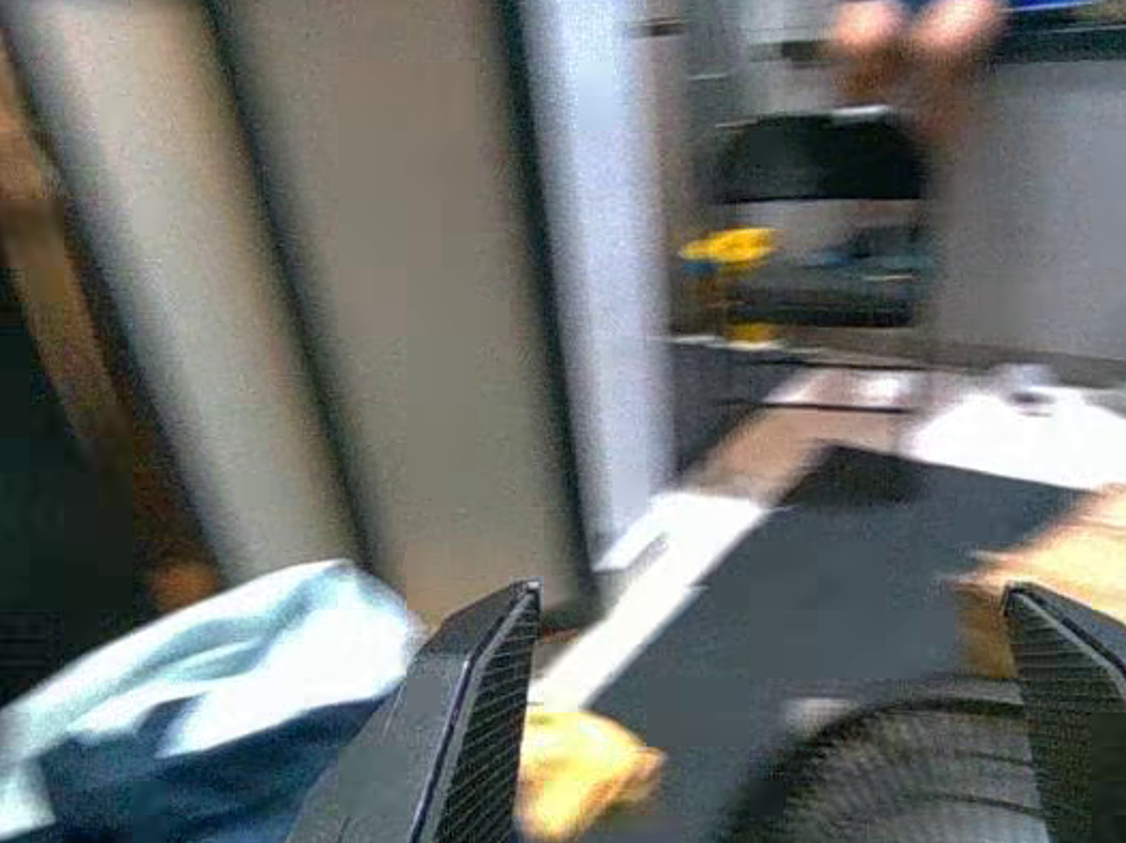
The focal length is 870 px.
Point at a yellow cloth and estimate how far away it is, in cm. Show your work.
Position in the image: (583, 764)
Opposite edges: (585, 830), (597, 715)
Apparent size = sqrt((597 - 585)**2 + (830 - 715)**2) = 116 px
True size ~ 5.8 cm
Depth = focal length * true size / apparent size = 870 * 5.8 / 116 = 43.5 cm
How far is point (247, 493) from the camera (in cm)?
93.5
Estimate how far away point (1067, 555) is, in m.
1.14
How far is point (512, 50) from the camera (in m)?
1.00
